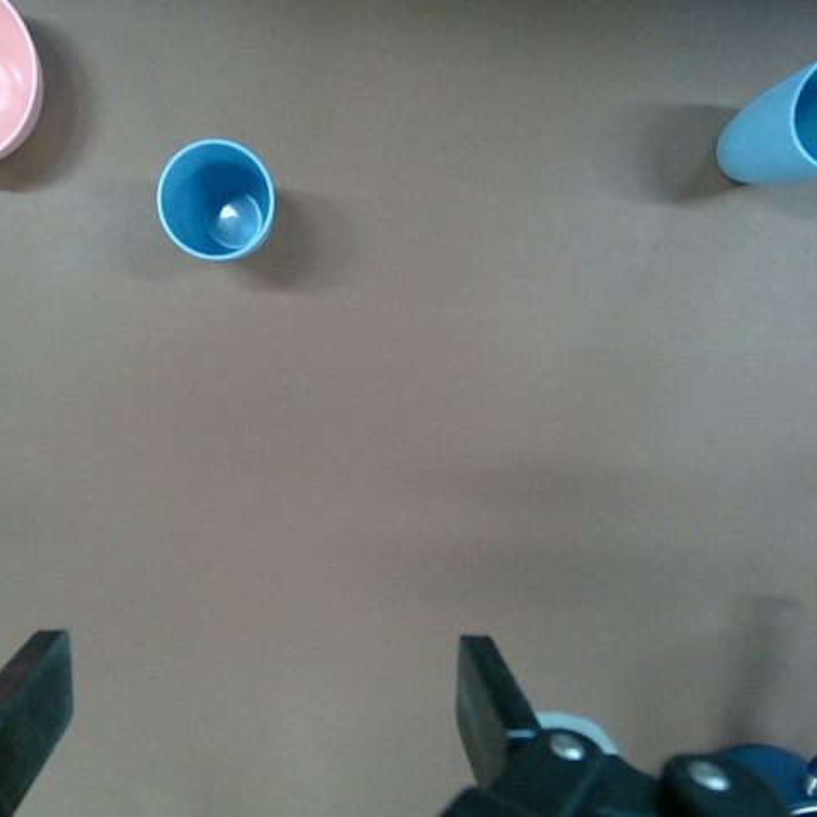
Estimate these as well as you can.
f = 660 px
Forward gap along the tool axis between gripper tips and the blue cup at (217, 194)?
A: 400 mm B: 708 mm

A

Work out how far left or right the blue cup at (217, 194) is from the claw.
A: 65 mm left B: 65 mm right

A

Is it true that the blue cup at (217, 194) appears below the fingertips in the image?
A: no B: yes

A

